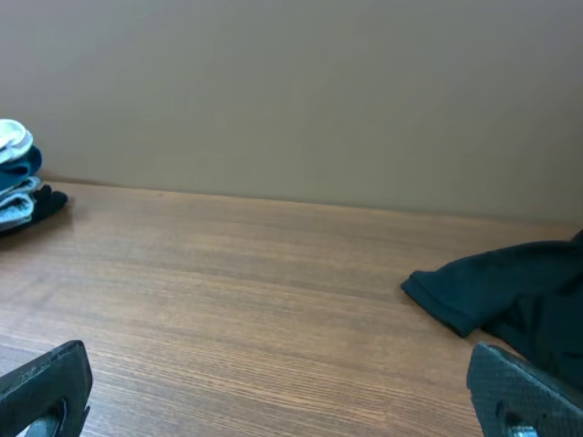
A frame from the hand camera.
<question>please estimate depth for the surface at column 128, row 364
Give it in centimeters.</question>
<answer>33.6</answer>
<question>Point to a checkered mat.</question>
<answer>Not in view</answer>
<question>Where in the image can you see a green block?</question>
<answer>Not in frame</answer>
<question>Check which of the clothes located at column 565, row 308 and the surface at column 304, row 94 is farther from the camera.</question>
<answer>surface at column 304, row 94</answer>
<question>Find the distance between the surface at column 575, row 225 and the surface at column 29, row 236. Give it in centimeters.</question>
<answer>77.8</answer>
